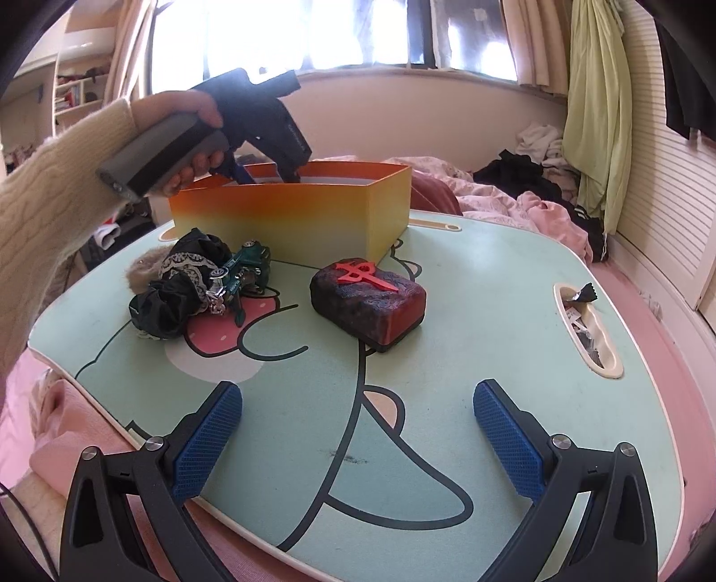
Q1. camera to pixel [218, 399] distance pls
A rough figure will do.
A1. About 9 cm.

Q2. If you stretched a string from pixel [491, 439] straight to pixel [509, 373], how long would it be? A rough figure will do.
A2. About 5 cm.

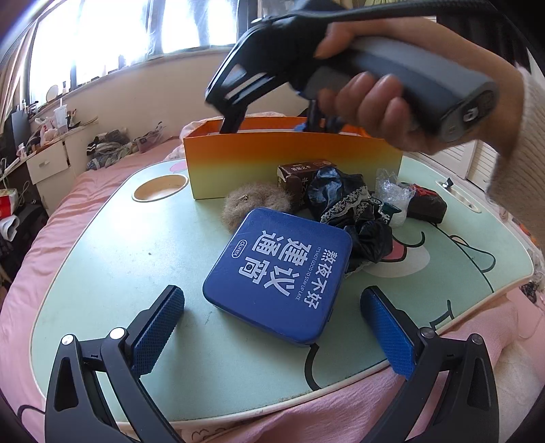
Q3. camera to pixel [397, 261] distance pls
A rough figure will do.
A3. About 14 cm.

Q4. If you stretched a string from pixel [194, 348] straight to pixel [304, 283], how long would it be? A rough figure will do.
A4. About 7 cm.

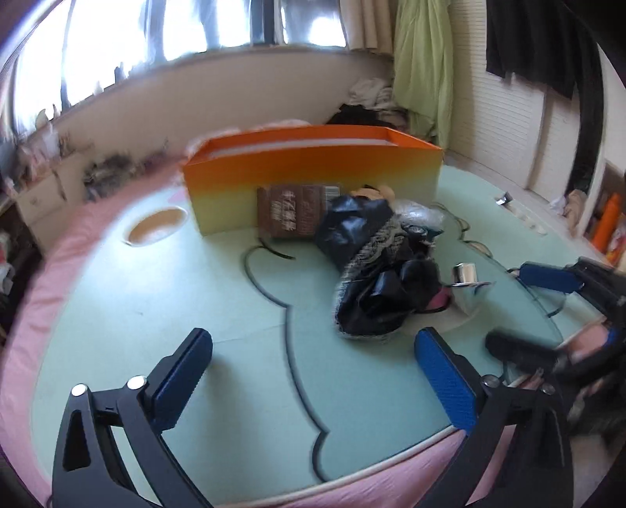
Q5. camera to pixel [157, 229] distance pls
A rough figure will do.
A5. About 22 cm.

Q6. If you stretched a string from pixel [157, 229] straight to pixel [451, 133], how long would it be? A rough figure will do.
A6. About 127 cm.

